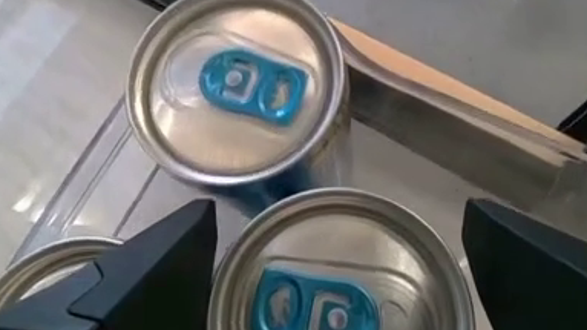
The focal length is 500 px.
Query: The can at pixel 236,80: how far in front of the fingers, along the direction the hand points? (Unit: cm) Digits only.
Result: 1.2
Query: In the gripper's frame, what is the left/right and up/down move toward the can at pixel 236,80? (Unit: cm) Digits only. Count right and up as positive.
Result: [-2.4, 2.8]
